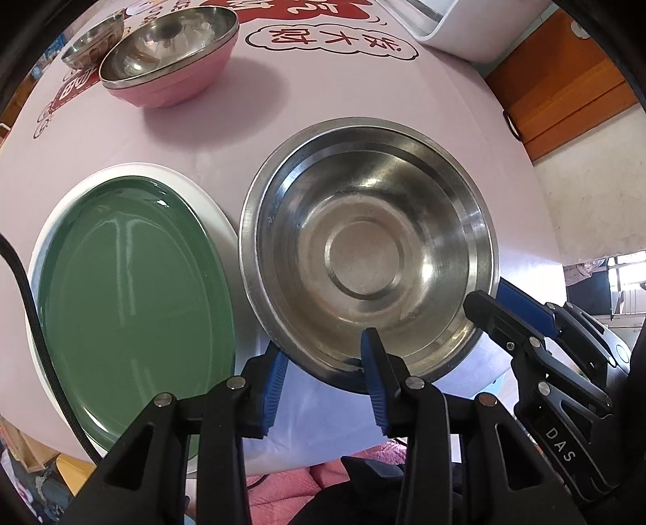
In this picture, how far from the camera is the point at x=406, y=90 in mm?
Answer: 199 mm
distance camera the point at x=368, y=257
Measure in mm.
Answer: 166 mm
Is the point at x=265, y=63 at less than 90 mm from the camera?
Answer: No
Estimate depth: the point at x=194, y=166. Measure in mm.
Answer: 152 mm
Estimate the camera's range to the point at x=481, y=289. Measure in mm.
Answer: 133 mm
